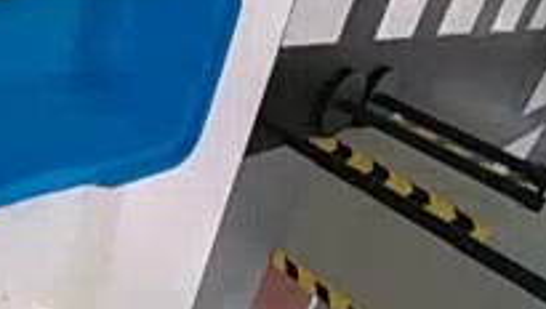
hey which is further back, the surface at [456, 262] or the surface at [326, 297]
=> the surface at [326, 297]
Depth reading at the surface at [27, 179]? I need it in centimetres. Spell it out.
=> twenty-nine centimetres
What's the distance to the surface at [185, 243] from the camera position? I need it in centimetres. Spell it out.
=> sixty centimetres
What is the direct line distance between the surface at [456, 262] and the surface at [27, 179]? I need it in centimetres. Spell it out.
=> two hundred thirty-one centimetres
